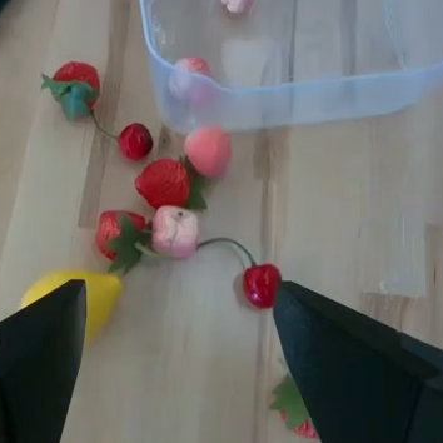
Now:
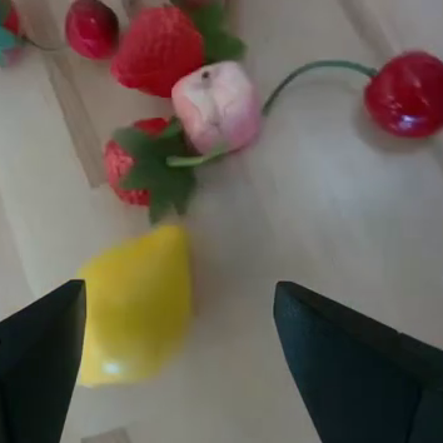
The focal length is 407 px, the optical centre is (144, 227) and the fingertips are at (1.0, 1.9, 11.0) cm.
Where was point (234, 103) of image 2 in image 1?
[186, 237]
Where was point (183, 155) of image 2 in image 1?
[144, 245]
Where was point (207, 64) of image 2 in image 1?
[183, 207]
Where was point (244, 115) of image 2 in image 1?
[186, 246]
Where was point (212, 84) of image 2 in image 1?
[180, 220]
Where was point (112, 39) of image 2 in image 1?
[143, 155]
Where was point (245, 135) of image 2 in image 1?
[181, 254]
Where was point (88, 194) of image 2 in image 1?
[73, 228]
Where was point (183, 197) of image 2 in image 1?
[130, 265]
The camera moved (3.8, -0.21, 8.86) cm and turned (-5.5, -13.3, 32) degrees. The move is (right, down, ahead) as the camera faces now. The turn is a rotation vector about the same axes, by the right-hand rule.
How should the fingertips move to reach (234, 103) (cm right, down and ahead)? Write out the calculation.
Same point in image 1: (186, 237)
Lens distortion: small
Without the rotation = (186, 237) rotated by (5.5, 13.3, -32) degrees = (269, 147)
Parallax in y = 147 - 103 = 44 px
Pixels from centre = 147 - 227 = -80 px
Depth = (focal length · move down - pixels from centre · move ahead) / parallax = (407 · (-0.21) - (-80) · 8.86) / 44 = (-85.47 - (-708.8)) / 44 = 623.33 / 44 = 14.2 cm
Right of the camera = (x - centre x) · depth / focal length = (234 - 144) · 14.2 / 407 = 3.1 cm
Down from the camera = (y - centre y) · depth / focal length = (103 - 227) · 14.2 / 407 = -4.3 cm
From the fingertips = (right, down, depth) - fingertips = (3.1, -4.3, 14.2) - (1.0, 1.9, 11.0) = (2.1, -6.2, 3.2) cm
Would the fingertips close on that exact spot? no
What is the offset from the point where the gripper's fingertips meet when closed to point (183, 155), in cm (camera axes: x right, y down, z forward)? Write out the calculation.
Same point in image 1: (144, 245)
Lens distortion: small
Without the rotation = (144, 245) rotated by (5.5, 13.3, -32) degrees = (234, 179)
Parallax in x = 234 - 183 = 51 px
Pixels from centre = 234 - 144 = 90 px
Depth = (focal length · move right - pixels from centre · move ahead) / parallax = (407 · 3.8 - 90 · 8.86) / 51 = (1546.6 - 797.4) / 51 = 749.2 / 51 = 14.7 cm
Right of the camera = (x - centre x) · depth / focal length = (183 - 144) · 14.7 / 407 = 1.4 cm
Down from the camera = (y - centre y) · depth / focal length = (155 - 227) · 14.7 / 407 = -2.6 cm
From the fingertips = (right, down, depth) - fingertips = (1.4, -2.6, 14.7) - (1.0, 1.9, 11.0) = (0.4, -4.5, 3.7) cm
Would the fingertips close on that exact spot? no
